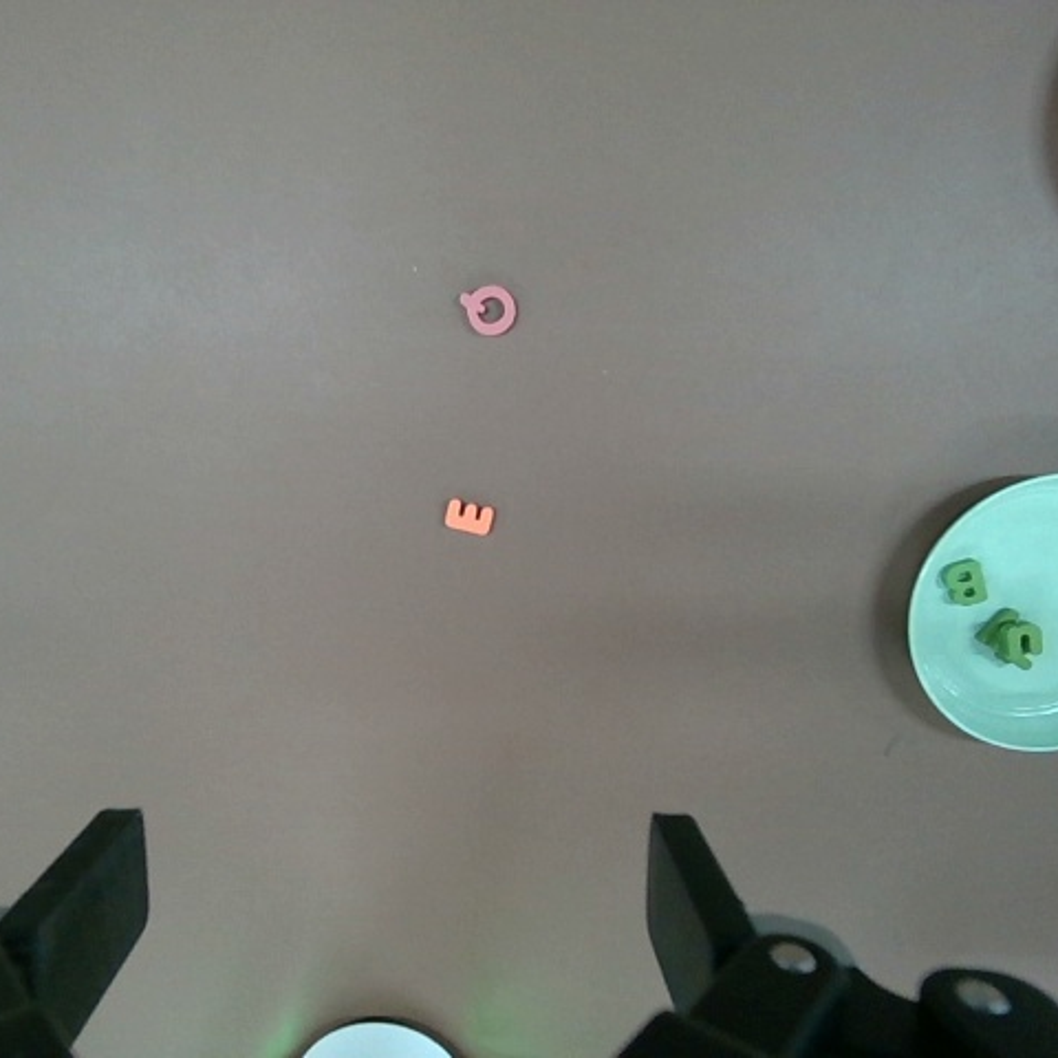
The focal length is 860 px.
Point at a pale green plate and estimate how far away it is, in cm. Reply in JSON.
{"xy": [1056, 541], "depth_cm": 59.6}
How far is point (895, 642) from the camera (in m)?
0.618
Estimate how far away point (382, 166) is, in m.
0.569
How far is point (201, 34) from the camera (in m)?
0.558
